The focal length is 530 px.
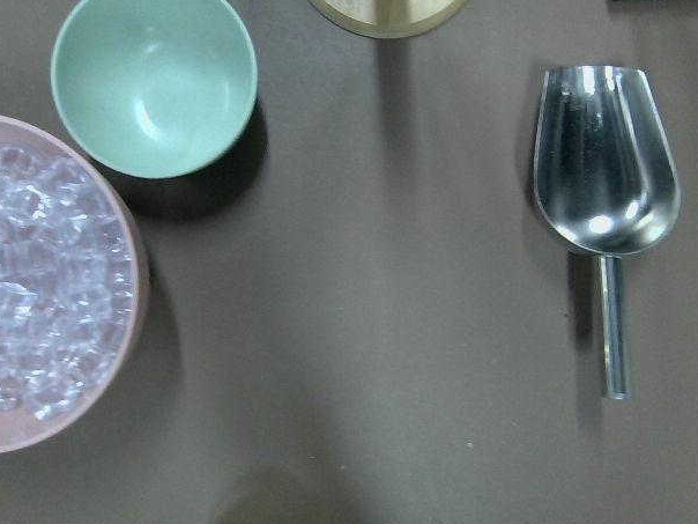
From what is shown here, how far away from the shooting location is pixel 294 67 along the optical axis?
1.316 ft

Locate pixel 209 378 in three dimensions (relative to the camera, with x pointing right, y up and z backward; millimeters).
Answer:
(-105, -88, -404)

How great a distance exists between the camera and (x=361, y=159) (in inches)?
15.85

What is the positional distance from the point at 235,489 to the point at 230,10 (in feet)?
1.12

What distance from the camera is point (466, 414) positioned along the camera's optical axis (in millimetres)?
405

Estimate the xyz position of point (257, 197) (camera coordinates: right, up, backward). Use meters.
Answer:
(-0.069, 0.049, -0.403)

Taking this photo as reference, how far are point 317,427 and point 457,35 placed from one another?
0.31 metres

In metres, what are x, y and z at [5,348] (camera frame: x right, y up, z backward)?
(-0.227, -0.057, -0.350)

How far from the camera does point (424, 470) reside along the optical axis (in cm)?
40.5

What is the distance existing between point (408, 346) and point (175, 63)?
27.4 centimetres

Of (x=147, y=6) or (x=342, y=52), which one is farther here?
(x=342, y=52)

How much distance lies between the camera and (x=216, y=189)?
40.2 cm

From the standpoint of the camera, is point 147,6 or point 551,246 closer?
point 147,6

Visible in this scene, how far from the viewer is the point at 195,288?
403 mm

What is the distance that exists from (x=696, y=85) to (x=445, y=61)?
0.623 feet

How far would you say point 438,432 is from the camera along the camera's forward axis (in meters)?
0.41

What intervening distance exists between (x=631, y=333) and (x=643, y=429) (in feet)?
0.24

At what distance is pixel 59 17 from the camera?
0.40 metres

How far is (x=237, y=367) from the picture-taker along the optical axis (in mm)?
404

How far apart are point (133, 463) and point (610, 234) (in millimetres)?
390
